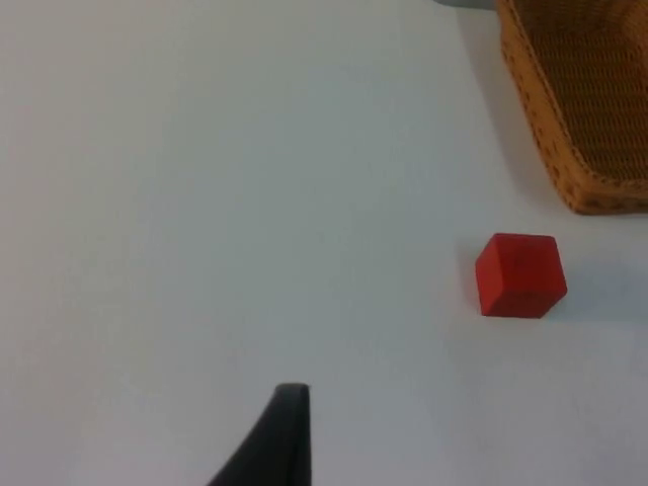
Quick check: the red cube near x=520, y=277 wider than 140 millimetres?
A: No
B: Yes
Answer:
A
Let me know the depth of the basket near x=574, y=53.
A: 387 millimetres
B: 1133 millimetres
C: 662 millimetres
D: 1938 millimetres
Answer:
C
